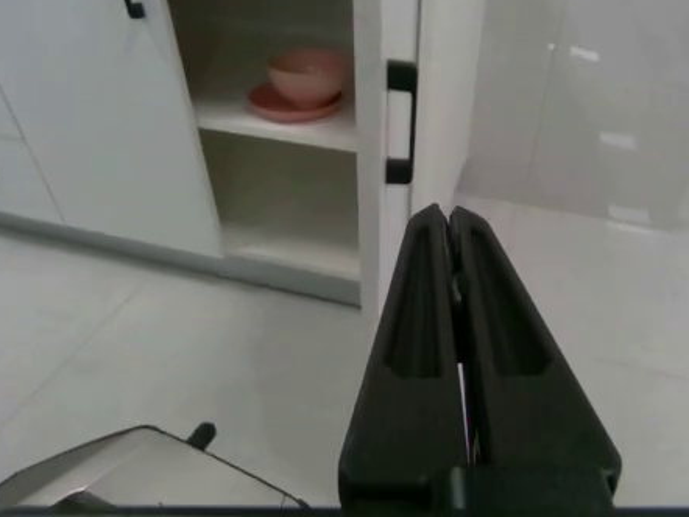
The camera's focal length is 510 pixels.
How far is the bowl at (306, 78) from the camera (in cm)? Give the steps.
Actual size ≈ 12.5 cm
Opposite edges: (270, 78), (343, 78)
Size in pixels = 343 - 270 = 73 px
Distance = focal length · actual size / size in pixels = 510 · 12.5 / 73 = 87.3 cm
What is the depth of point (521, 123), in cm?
136.9
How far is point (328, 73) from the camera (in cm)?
85.3
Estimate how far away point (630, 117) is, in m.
1.290
